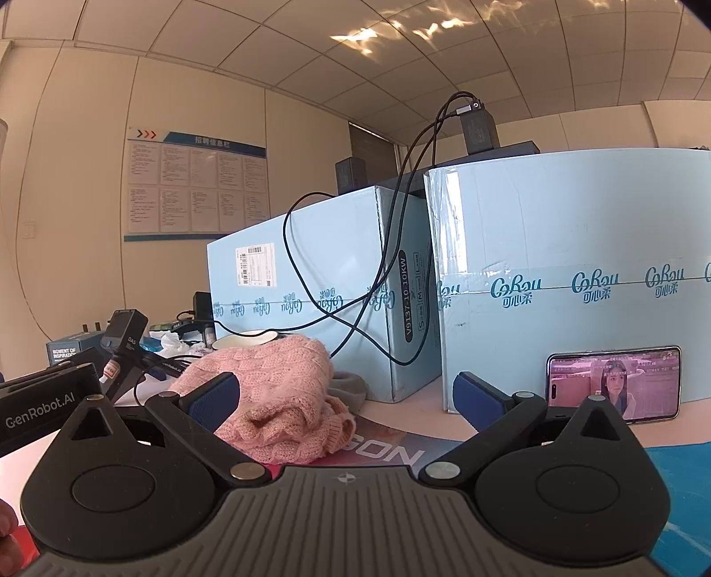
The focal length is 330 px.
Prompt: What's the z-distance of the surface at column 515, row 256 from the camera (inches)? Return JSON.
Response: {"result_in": 12.0}

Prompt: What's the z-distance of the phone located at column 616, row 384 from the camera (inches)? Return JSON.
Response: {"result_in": 9.4}

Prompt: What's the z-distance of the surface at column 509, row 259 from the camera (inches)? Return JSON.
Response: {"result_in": 12.2}

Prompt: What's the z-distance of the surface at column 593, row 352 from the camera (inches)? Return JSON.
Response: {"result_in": 10.3}

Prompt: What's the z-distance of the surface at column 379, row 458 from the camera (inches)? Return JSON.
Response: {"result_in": 11.0}

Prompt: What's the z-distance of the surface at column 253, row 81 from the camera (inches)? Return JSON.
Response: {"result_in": 94.5}

